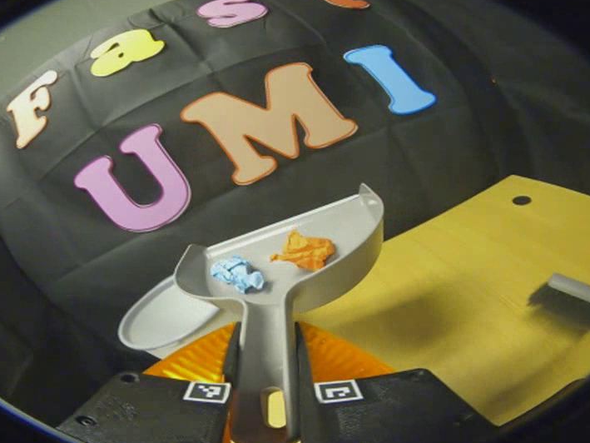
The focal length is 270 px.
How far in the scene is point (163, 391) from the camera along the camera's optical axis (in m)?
0.059

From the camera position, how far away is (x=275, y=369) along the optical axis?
0.099 m

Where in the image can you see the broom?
(581, 290)

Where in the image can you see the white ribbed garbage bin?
(156, 323)

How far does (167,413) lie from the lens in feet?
0.162

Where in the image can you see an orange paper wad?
(306, 249)

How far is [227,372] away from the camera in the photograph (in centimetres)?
8.4

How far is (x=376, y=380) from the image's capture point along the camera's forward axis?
70 mm

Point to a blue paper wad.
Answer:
(237, 273)

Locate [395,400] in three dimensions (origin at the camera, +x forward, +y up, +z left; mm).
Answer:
(59, -61, -32)

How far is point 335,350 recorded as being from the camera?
0.103 metres

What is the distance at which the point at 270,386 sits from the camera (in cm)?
9.1

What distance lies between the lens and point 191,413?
52 mm
